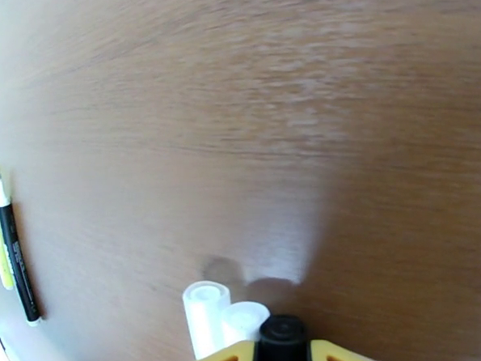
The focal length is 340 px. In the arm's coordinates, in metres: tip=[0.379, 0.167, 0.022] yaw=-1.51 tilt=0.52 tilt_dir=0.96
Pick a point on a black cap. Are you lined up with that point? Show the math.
Black cap: at (281, 336)
Spot straight below the gripper: (300, 346)
Gap right in the image ≈ -0.002 m
Gap up in the image ≈ 0.008 m
Image right, in the arm's axes = (cos(yaw), sin(yaw)) = (cos(-1.51), sin(-1.51)) = (0.061, -0.998)
Image up, in the arm's axes = (-sin(yaw), cos(yaw)) = (0.998, 0.061)
Move = gap right × image right + gap up × image up = -0.002 × (0.061, -0.998) + 0.008 × (0.998, 0.061) = (0.008, 0.002) m
New position = tip + move = (0.379, 0.167) + (0.008, 0.002) = (0.387, 0.169) m
Length of the move = √(0.008² + 0.002²) = 0.008 m
Lined up (within 0.02 m)? 0.008 < 0.02, so yes
